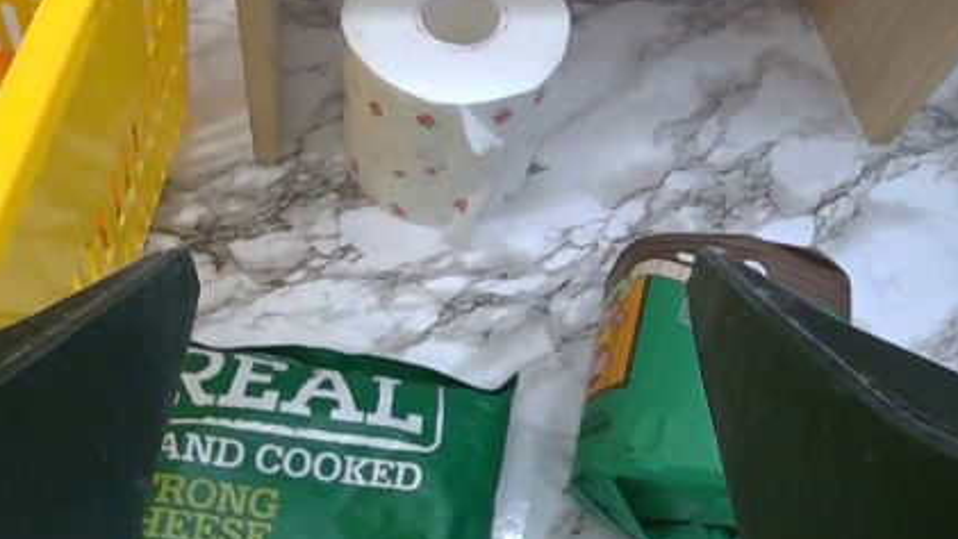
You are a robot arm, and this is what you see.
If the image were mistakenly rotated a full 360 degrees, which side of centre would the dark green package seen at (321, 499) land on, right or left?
Left.
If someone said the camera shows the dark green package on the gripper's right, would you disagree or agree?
Disagree.
